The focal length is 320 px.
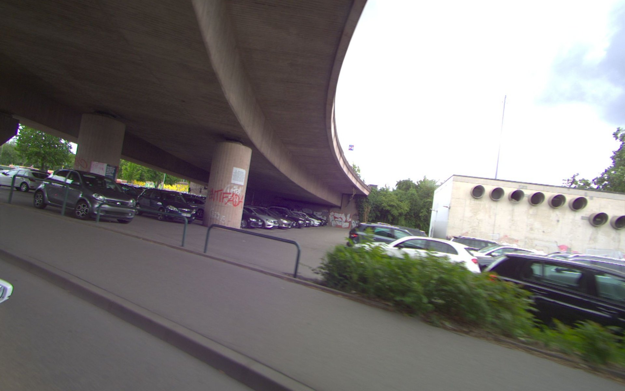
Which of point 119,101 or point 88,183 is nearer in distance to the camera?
point 88,183

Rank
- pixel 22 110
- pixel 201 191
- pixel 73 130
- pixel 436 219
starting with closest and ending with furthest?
pixel 22 110, pixel 73 130, pixel 436 219, pixel 201 191

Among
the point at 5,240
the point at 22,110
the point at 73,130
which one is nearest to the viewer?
the point at 5,240

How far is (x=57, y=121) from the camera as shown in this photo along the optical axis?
23704 mm

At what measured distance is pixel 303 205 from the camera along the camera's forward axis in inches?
2039

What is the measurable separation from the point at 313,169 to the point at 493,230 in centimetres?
1733

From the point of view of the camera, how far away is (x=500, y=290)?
4672mm

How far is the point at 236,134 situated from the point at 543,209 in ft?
84.3

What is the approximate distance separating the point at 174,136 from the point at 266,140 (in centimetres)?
571

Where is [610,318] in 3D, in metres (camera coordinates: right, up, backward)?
(4.62, -1.71, -5.01)

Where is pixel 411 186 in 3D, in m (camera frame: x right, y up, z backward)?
(16.17, 2.81, -53.08)

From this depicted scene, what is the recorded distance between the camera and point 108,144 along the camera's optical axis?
1694 centimetres

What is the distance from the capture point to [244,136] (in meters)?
16.6

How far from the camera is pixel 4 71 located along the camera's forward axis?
1934 cm

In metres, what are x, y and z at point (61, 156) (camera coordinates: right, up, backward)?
(-30.62, 5.54, -38.88)

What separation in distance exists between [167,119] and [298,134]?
28.4 ft

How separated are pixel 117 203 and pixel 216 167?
632cm

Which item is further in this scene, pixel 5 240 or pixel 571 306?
pixel 5 240

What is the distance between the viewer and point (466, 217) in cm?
2819

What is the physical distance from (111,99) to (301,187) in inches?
780

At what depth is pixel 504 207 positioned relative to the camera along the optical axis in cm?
2760

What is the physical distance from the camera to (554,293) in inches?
216

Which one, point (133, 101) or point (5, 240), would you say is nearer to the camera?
point (5, 240)
